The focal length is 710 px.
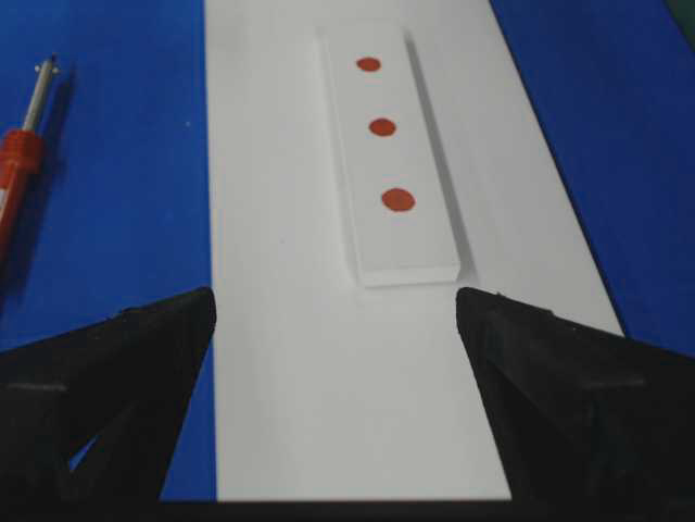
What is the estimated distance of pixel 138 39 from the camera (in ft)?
1.687

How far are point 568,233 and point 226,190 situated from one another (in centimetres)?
20.9

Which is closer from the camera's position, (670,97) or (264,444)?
(264,444)

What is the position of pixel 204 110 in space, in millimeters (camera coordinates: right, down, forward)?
(-93, -108, 474)

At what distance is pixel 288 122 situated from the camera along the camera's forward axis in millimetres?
471

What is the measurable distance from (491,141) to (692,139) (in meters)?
0.142

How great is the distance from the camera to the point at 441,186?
443 mm

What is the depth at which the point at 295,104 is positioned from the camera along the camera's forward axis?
0.481 meters

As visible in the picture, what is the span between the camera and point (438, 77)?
0.504 metres

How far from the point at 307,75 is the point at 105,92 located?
0.455 feet

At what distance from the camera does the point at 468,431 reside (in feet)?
1.147

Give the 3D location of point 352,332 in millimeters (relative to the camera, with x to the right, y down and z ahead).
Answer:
(5, 33, 380)

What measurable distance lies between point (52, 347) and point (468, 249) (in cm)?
33.4

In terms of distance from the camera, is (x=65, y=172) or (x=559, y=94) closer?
(x=65, y=172)

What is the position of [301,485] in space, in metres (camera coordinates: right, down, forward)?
(-0.020, 0.100, 0.330)

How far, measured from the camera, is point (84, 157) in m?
0.444

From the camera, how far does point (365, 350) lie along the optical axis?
37.3 centimetres

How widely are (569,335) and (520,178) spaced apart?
1.161 ft

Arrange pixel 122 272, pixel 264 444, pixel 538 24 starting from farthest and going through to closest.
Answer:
pixel 538 24 > pixel 122 272 > pixel 264 444

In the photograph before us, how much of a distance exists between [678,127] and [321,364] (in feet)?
1.020

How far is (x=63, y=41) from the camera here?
1.668ft

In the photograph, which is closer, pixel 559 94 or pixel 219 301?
pixel 219 301

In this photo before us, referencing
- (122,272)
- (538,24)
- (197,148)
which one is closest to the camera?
(122,272)
